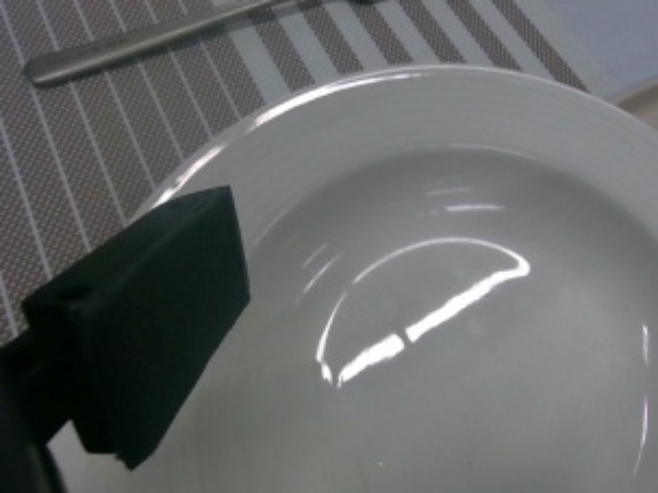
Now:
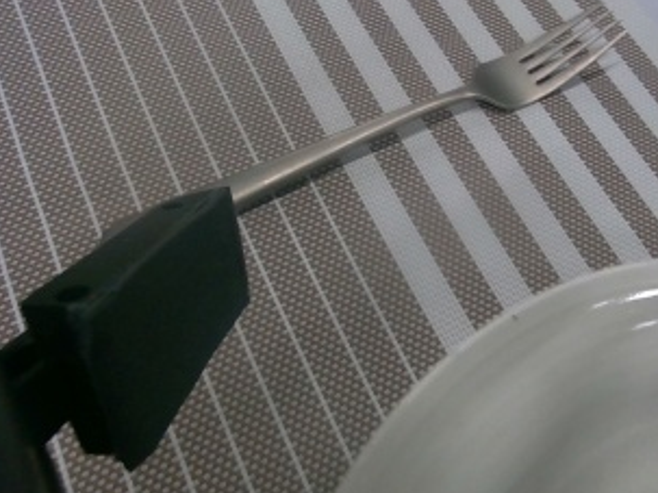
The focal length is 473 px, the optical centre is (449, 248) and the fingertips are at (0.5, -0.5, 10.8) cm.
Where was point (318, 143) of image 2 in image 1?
[208, 11]
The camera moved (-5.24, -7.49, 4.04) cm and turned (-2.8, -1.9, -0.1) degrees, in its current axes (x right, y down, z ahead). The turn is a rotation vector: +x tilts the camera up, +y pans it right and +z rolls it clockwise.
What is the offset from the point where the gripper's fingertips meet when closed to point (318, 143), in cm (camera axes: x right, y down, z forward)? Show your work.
Same point in image 1: (208, 11)
Lens distortion: small
Corrected for the turn = (208, 11) rotated by (2.8, 1.9, 0.1) degrees = (222, -15)
Shift in y = -15 - 143 = -158 px
Pixels from centre = -15 - 248 = -263 px
Depth = (focal length × move down - pixels from centre × move ahead) / shift = (473 × (-7.49) - (-263) × 4.04) / (-158) = (-3542.77 - (-1062.52)) / (-158) = -2480.25 / (-158) = 15.7 cm
Right of the camera = (x - centre x) × depth / focal length = (318 - 449) × 15.7 / 473 = -4.3 cm
Down from the camera = (y - centre y) × depth / focal length = (143 - 248) × 15.7 / 473 = -3.5 cm
From the fingertips = (right, down, depth) - fingertips = (-4.3, -3.5, 15.7) - (0.5, -0.5, 10.8) = (-4.8, -3.0, 4.9) cm
Between the fingers? no
